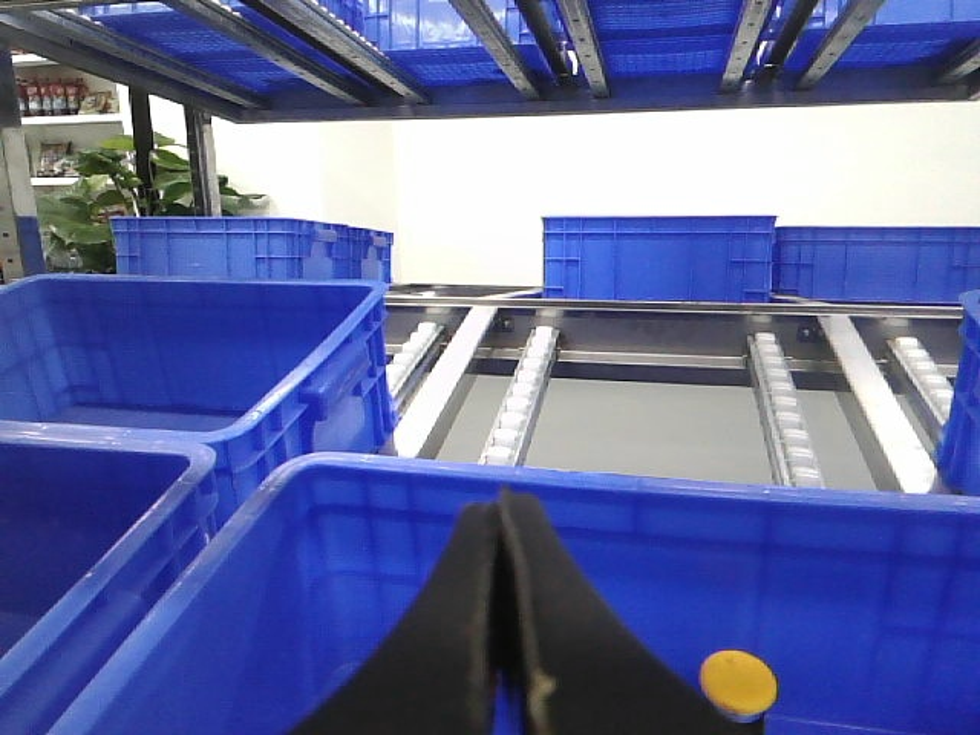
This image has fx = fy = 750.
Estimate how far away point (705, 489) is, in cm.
41.5
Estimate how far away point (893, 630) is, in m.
0.423
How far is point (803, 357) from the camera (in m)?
1.056
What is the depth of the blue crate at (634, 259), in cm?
139.7
